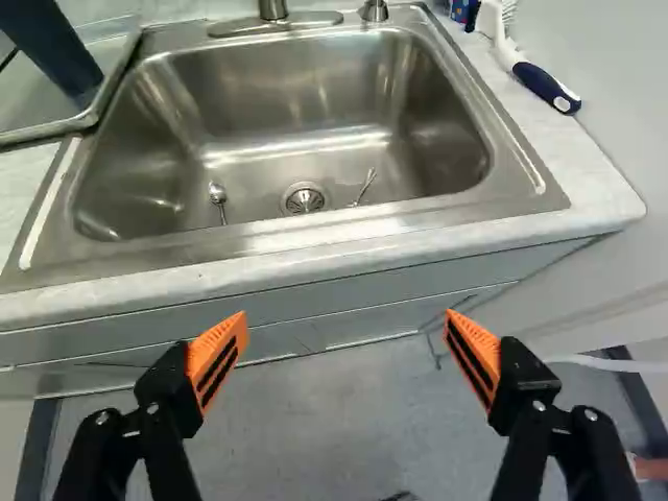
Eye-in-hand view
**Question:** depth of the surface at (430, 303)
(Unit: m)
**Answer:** 0.500 m.

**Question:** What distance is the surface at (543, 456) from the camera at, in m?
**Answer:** 0.087 m.

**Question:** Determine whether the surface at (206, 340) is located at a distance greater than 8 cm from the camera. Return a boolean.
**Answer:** True

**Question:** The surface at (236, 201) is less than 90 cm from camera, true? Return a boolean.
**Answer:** True

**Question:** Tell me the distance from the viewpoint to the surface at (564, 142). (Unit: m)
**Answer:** 0.321 m.

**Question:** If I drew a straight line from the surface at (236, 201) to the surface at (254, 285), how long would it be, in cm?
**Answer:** 35.5 cm.

